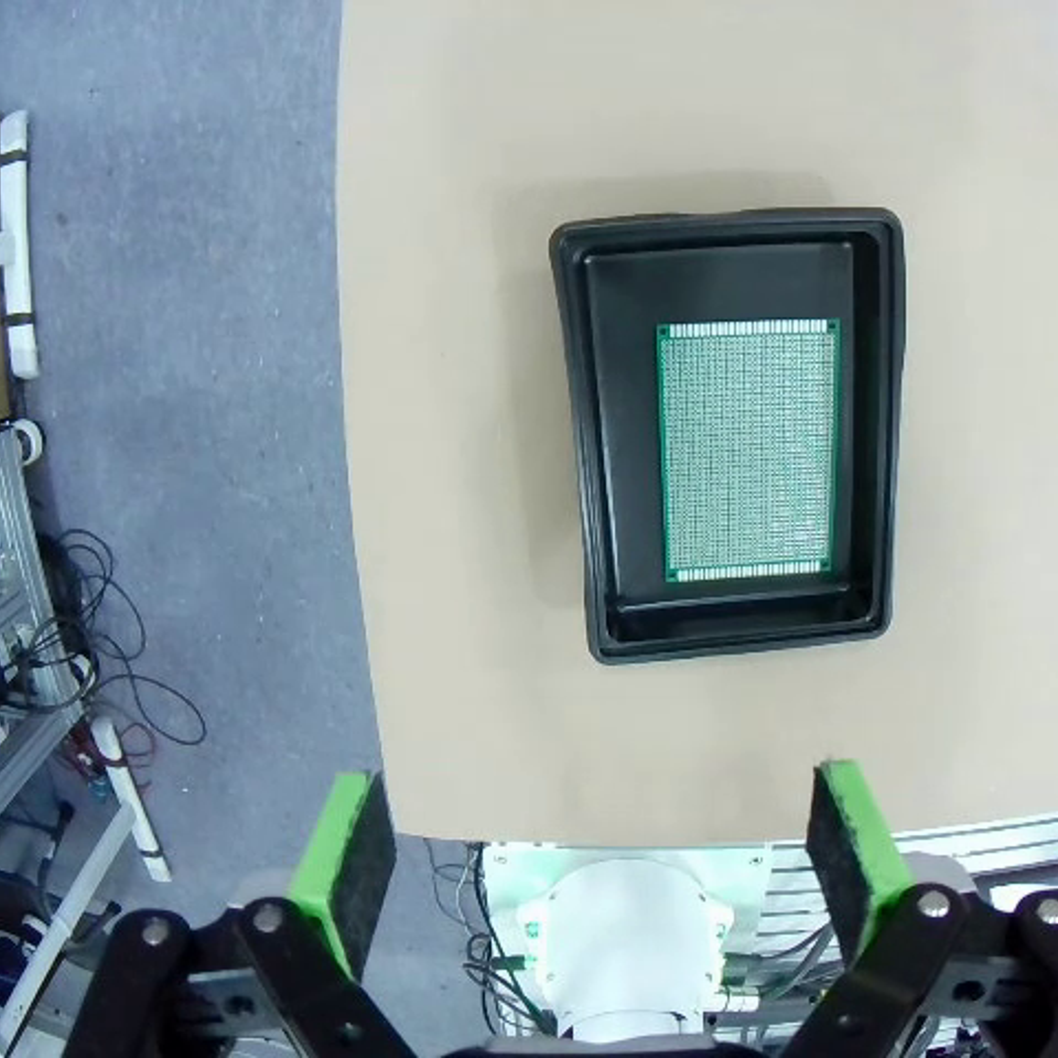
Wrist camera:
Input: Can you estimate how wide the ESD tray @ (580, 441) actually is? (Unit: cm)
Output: 13.4
